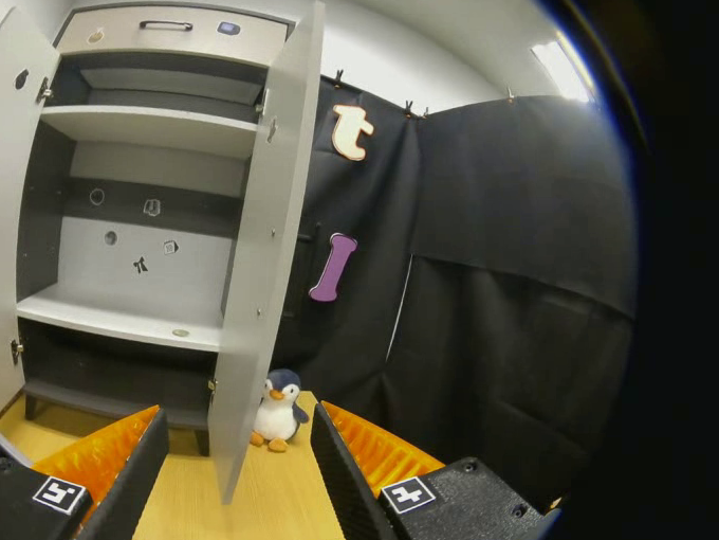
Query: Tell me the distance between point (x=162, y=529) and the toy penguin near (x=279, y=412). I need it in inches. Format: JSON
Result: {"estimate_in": 16.7}
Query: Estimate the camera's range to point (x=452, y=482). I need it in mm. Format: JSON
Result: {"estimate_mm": 75}
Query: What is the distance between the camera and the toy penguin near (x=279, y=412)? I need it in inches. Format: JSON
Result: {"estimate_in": 26.4}
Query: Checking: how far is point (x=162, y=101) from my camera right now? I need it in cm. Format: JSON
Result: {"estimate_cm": 56.7}
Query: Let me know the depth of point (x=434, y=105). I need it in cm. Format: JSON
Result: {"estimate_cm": 132.8}
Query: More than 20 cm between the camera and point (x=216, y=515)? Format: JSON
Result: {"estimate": true}
